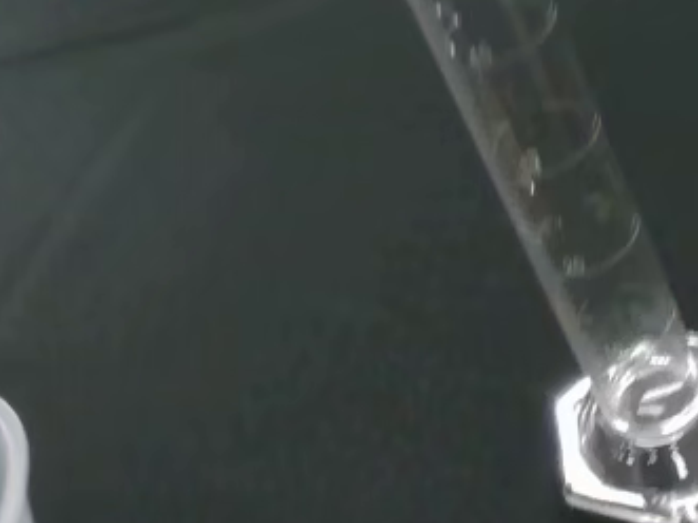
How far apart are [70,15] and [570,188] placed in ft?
1.618

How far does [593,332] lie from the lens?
29.4cm

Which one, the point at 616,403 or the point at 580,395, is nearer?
the point at 616,403

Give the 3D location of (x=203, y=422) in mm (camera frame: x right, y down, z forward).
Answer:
(-45, 50, 409)

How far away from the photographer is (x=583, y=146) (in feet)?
0.858

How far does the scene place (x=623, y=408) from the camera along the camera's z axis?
0.310m

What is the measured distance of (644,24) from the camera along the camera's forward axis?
45.9 cm

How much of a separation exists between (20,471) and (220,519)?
175mm

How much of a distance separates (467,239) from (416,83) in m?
0.103

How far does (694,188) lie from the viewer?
38.6 cm

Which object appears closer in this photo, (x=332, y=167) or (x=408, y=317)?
(x=408, y=317)

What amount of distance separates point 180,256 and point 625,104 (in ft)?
0.565

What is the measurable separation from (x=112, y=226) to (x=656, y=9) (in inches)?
8.99

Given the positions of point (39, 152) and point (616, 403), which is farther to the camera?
point (39, 152)

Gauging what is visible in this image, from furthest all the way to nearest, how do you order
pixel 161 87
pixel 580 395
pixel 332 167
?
pixel 161 87 → pixel 332 167 → pixel 580 395

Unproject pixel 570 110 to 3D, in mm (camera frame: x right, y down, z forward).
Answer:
(44, -30, 256)

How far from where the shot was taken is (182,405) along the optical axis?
419 millimetres

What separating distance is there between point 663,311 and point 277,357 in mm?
153

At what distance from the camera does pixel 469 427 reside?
0.358 m

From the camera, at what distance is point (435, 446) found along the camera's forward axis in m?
0.358

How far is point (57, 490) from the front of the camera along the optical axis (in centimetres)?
41.6

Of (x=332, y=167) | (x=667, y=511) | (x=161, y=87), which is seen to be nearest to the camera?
(x=667, y=511)

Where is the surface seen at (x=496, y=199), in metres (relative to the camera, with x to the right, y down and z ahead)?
(0.049, -0.021, 0.424)
